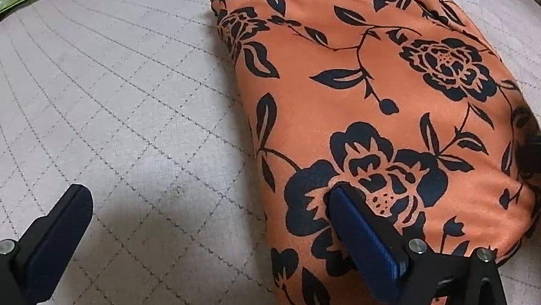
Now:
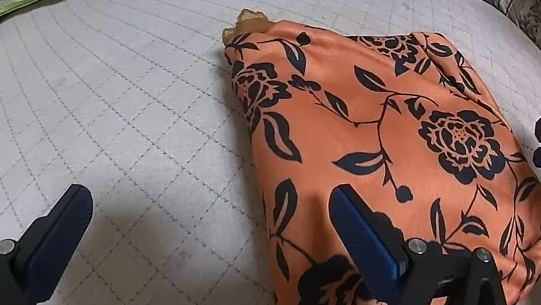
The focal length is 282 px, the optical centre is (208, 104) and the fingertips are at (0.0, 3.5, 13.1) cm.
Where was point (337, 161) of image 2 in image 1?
[315, 76]
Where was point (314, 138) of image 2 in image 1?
[292, 60]
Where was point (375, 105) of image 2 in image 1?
[355, 35]
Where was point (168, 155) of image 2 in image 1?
[163, 103]
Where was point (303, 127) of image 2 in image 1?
[281, 52]
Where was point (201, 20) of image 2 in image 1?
out of view
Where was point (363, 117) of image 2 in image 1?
[342, 44]
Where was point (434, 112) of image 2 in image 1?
[417, 40]
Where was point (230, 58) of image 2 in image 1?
[216, 9]
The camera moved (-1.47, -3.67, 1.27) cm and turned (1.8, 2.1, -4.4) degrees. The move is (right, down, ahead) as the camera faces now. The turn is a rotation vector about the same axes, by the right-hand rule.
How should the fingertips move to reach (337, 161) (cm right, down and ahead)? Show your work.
Match in image 1: (315, 76)
Lens distortion: too large to triangulate
Depth by eye ≈ 13.7 cm
Right of the camera ≈ 6.9 cm
Down from the camera ≈ 3.0 cm
From the fingertips = (right, down, depth) - fingertips = (6.9, 3.0, 13.7) - (0.0, 3.5, 13.1) = (6.9, -0.5, 0.6) cm
Is that point where the fingertips would close? no
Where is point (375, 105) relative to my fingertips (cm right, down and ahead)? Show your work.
Match in image 1: (355, 35)
Lens distortion: too large to triangulate
Depth by eye ≈ 17.1 cm
Right of the camera ≈ 11.6 cm
Down from the camera ≈ 0.1 cm
From the fingertips = (right, down, depth) - fingertips = (11.6, 0.1, 17.1) - (0.0, 3.5, 13.1) = (11.6, -3.4, 4.0) cm
Is that point where the fingertips would close? no
